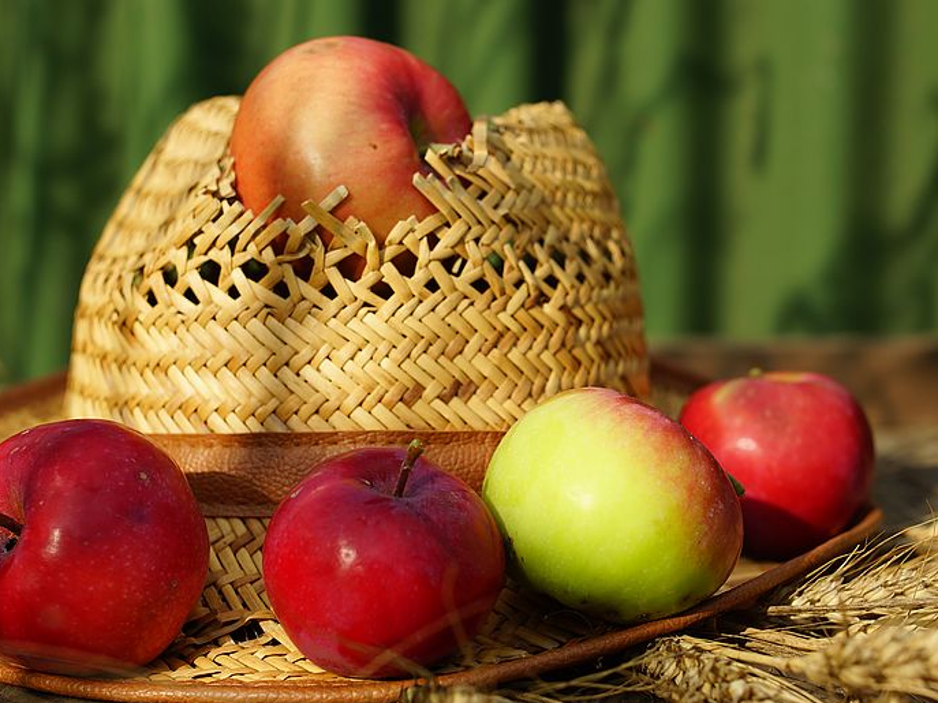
What's the depth of the hat crown in this frame? Report lengths in centimetres. Roughly is fine. Answer in a sentence.
Along the camera's viewing axis, the hat crown is 50 cm out.
Please verify whether the lens is less than 33 cm from the apple on hat at (343, 128).
No.
How far does the apple at (73, 548) lie from the point of view of this shot? Report lengths in centimetres. Roughly is fine. Answer in a sentence.
The distance between the lens and the apple at (73, 548) is 45 cm.
